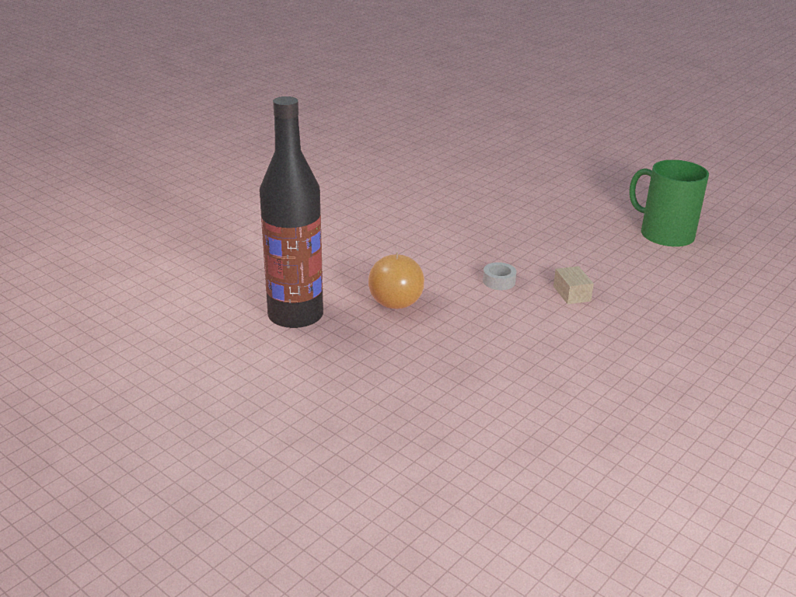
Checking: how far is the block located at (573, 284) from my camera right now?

1.26 m.

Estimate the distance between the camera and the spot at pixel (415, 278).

1.22 m.

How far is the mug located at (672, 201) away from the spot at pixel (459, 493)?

0.66 m.

